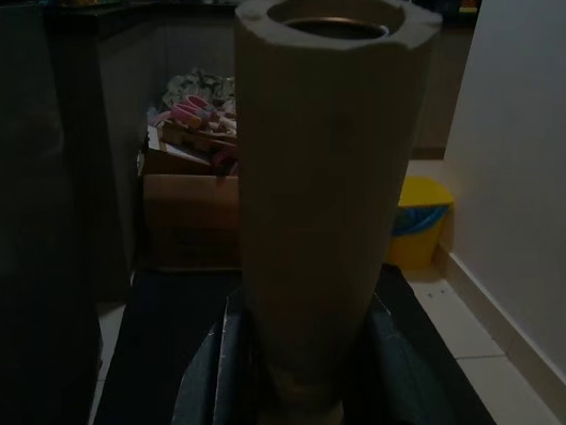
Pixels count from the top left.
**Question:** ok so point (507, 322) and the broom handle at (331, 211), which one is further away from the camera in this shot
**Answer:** point (507, 322)

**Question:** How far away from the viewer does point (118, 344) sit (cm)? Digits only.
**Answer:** 108.3

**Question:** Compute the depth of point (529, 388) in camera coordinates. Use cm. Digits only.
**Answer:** 106.9

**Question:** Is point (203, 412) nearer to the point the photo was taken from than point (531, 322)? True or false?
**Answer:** true

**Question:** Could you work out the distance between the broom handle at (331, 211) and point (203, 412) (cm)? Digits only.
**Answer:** 3.7

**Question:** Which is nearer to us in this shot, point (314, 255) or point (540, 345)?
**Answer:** point (314, 255)

